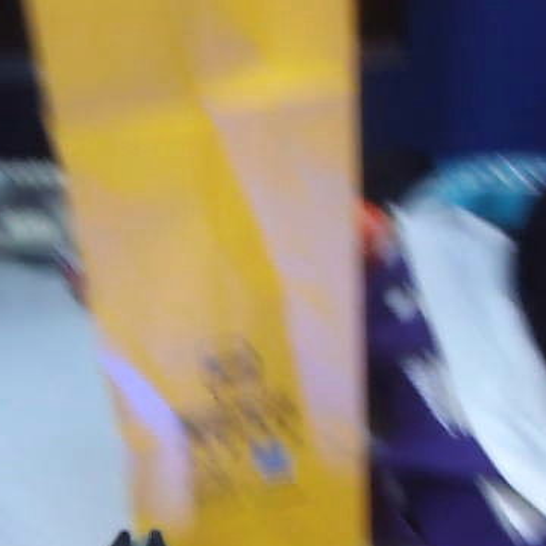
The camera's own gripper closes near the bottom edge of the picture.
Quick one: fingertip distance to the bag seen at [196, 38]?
Approx. 15.5 centimeters.
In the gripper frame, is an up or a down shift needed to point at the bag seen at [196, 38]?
Up.
